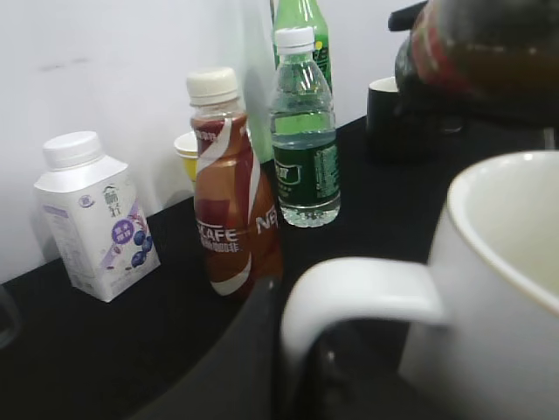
The yellow cup seen at (185, 150) farther than the Nescafe bottle seen at (232, 192) by? Give it in centimeters.
Around 11.0cm.
In this picture, how far from the camera is the small carton seen at (95, 214)? Give it in centimeters.
Around 31.4cm.
If I'm looking through this camera, how far away is the spot at pixel (144, 127)? Give it in centimeters.
Around 44.2cm.
Which one is deeper in the image, the spot at pixel (131, 118) or the spot at pixel (175, 309)?
The spot at pixel (131, 118).
is the camera less than 100cm away from the spot at pixel (355, 79)
Yep.
Guess how far the spot at pixel (328, 169) is from the lens. Give it in centimeters.
Around 37.7cm.
Is the spot at pixel (145, 303) in front of the spot at pixel (79, 82), as seen from the camera?
Yep.
